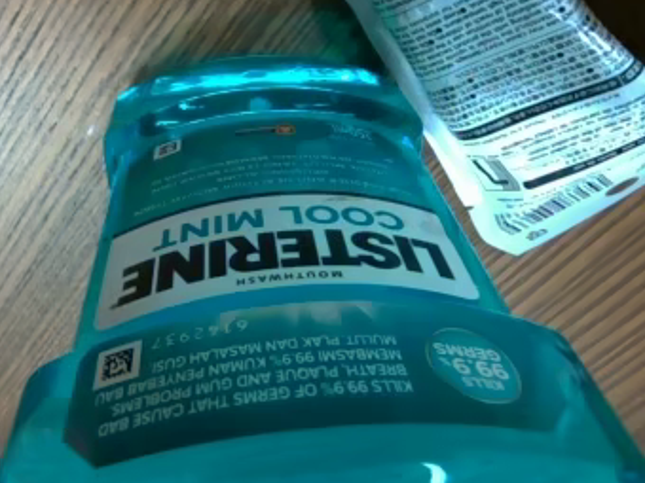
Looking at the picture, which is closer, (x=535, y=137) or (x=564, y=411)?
(x=564, y=411)

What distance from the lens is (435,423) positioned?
6.4 centimetres

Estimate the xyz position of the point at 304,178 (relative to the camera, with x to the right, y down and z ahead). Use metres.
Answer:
(-0.003, -0.010, 0.102)

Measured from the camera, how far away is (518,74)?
142 mm

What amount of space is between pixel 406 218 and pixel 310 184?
1.6 centimetres

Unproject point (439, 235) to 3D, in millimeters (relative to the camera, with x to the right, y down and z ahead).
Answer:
(18, -1, 100)

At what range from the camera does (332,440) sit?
61mm

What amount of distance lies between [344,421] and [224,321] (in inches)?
0.80

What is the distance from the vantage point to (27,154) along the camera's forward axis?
0.167 metres

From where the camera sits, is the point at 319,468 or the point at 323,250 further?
the point at 323,250

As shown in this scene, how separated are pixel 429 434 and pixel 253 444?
0.017m

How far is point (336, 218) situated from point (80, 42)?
99mm

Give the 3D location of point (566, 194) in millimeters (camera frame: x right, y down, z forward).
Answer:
(65, -13, 170)

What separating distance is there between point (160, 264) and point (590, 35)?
0.331ft

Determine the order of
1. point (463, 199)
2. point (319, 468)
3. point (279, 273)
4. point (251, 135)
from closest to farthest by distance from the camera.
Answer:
point (319, 468) < point (279, 273) < point (251, 135) < point (463, 199)

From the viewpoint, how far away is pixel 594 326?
0.789ft

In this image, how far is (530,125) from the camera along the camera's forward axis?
0.153 m

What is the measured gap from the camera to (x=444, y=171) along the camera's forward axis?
7.38 inches

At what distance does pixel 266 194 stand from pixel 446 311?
0.035 m

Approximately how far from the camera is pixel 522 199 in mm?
170

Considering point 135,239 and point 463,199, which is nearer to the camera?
point 135,239

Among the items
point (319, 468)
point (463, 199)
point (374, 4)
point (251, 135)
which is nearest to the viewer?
point (319, 468)

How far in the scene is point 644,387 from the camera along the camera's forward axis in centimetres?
26.5
